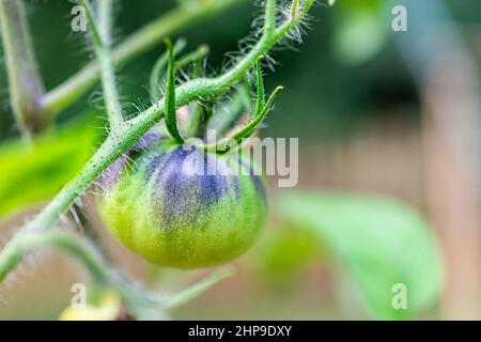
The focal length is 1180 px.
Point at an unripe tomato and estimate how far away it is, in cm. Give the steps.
Location: (184, 207)
Edge pixels: (98, 203), (265, 210)
Size in pixels = sqrt((265 - 98)**2 + (210 - 203)**2) = 167 px
Actual size ~ 3.8 cm
Distance = focal length * actual size / size in pixels = 1180 * 3.8 / 167 = 26.9 cm
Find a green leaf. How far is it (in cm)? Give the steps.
Location: (373, 247)
Edge pixels: (298, 191), (437, 296)
Size in pixels = sqrt((437 - 298)**2 + (296 - 191)**2) = 174 px
Actual size ~ 5.6 cm
Distance = focal length * actual size / size in pixels = 1180 * 5.6 / 174 = 38.0 cm
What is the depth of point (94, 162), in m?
0.244
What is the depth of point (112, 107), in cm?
25.9
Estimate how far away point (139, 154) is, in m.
0.275
